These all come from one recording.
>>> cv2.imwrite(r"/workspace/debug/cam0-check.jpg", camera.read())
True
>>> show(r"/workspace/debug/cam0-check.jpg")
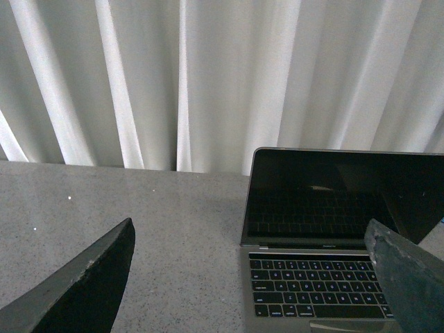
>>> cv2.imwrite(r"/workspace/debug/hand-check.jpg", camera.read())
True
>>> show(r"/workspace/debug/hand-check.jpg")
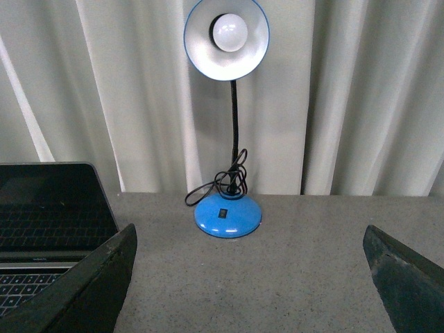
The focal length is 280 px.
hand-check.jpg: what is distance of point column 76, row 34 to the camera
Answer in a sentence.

The image puts point column 76, row 34 at a depth of 520 mm.

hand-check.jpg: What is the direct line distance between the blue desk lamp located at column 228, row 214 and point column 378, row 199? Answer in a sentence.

The distance separating the blue desk lamp located at column 228, row 214 and point column 378, row 199 is roughly 358 mm.

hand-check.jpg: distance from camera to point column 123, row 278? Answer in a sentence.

The camera's distance to point column 123, row 278 comes out to 89 mm.

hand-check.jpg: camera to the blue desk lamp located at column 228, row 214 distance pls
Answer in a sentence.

The distance from the camera to the blue desk lamp located at column 228, row 214 is 541 mm.

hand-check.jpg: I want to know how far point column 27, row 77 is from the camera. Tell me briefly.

The camera depth at point column 27, row 77 is 513 mm.

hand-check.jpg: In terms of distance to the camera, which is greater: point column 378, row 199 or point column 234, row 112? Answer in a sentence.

Between point column 234, row 112 and point column 378, row 199, the one that lies farther from the camera is point column 378, row 199.

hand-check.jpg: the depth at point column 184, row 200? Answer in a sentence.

Measured from the camera, point column 184, row 200 is 612 mm away.

